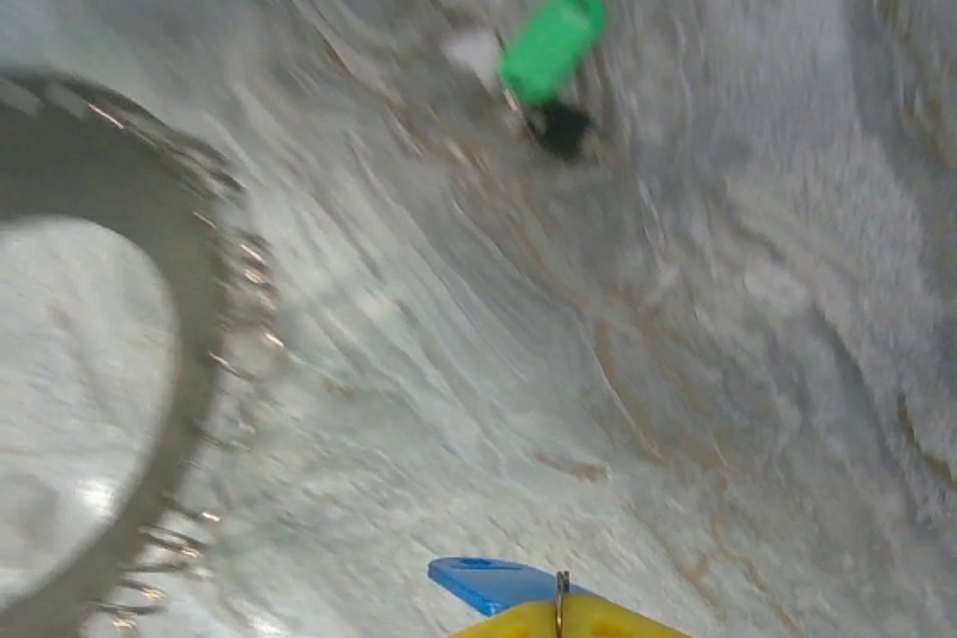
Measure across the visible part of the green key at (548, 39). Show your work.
True span ≈ 2.3 cm
Endpoints: (528, 24), (579, 62)
Span in the image = √((579 - 528)² + (62 - 24)²) = 64 px
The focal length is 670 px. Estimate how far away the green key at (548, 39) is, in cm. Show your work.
Depth = focal length · true span / span in the image = 670 · 2.3 / 64 = 24.1 cm
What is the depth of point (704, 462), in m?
0.22
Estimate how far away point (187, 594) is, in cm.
21.2
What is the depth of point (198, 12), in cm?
23.7
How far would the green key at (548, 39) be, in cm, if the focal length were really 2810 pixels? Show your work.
Depth = focal length · true span / span in the image = 2810 · 2.3 / 64 = 101.0 cm
